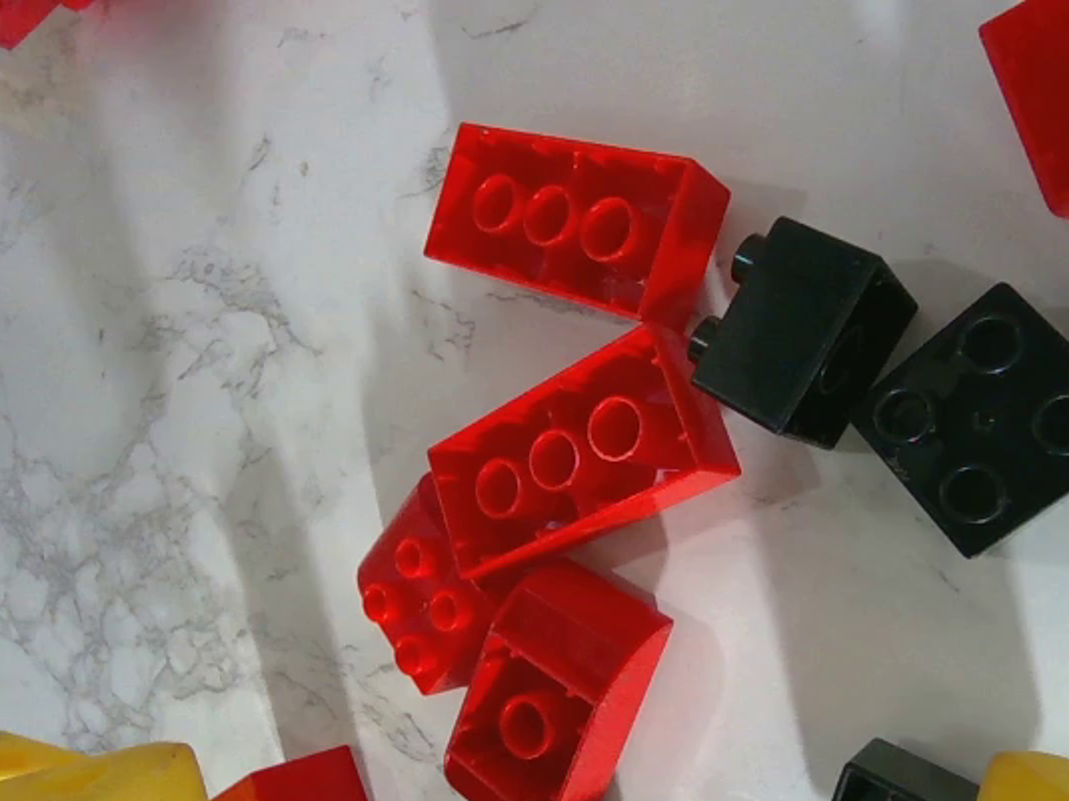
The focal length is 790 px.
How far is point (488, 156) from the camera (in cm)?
17.9
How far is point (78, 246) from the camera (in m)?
0.33
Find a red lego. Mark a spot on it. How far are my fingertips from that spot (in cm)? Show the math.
Where the fingertips would meet: at (592, 789), depth ≈ 9.3 cm
Red lego: at (608, 228), depth ≈ 16.2 cm
Ahead = object depth − fingertip depth = 16.2 − 9.3 = 6.9 cm
Right of the fingertips ≈ 0.4 cm
Down from the fingertips ≈ -8.9 cm
Total distance = √(ahead² + right² + down²) = √(6.9² + 0.4² + (-8.9)²) = 11.3 cm
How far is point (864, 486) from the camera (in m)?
0.15
